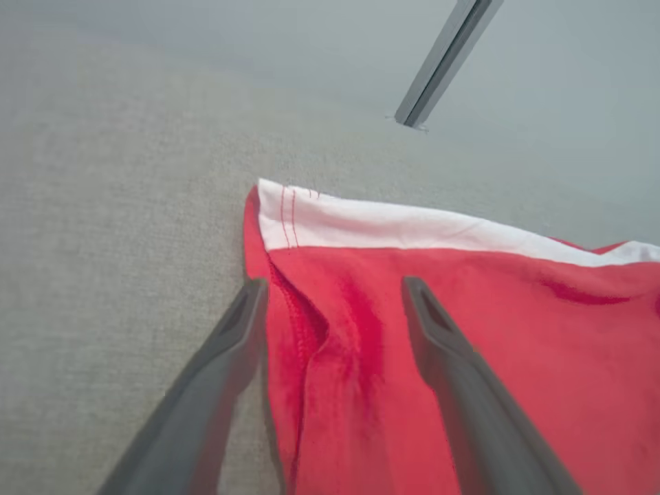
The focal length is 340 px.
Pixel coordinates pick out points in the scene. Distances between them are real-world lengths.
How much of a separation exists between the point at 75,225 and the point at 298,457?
0.431 ft

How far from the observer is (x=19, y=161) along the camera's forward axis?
0.156 meters

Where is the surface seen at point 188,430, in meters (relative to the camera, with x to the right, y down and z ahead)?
(-0.025, 0.033, 0.059)

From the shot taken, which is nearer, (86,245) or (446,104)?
(86,245)

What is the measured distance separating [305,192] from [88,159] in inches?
4.28

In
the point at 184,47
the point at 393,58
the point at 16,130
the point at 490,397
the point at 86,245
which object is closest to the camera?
the point at 490,397

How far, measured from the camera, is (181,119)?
21.8cm

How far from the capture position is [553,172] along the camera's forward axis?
80.8 centimetres

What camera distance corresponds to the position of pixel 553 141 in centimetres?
74.2

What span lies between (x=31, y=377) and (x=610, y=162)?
1.080m

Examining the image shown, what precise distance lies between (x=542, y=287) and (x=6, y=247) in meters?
0.266

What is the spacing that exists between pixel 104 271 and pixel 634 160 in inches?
43.38

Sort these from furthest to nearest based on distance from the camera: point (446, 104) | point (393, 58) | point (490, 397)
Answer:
point (446, 104) → point (393, 58) → point (490, 397)

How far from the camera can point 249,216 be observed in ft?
0.584

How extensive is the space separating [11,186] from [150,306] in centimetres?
8.4

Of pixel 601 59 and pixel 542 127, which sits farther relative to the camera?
pixel 542 127

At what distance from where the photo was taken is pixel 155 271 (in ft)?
0.473

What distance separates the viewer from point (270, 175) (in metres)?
0.210

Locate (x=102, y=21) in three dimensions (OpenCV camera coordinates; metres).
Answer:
(-0.319, -0.317, 0.480)

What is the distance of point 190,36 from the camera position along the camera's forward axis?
0.514m

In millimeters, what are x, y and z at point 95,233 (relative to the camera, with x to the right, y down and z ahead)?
(-100, -6, 146)

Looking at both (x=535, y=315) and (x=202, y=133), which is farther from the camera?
(x=202, y=133)

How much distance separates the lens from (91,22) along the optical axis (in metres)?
0.475
